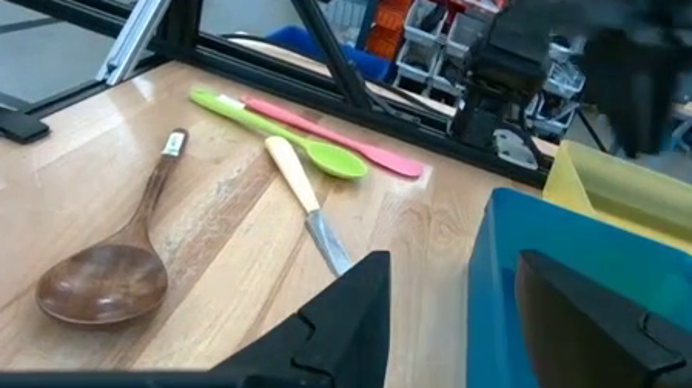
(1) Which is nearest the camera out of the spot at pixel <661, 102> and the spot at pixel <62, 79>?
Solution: the spot at pixel <661, 102>
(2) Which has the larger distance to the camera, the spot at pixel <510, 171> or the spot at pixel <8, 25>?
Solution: the spot at pixel <8, 25>
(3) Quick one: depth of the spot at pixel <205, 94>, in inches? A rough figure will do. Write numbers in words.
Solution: twenty inches
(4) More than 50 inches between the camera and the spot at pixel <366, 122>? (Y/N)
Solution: N
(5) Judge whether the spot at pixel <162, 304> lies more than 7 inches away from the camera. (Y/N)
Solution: Y
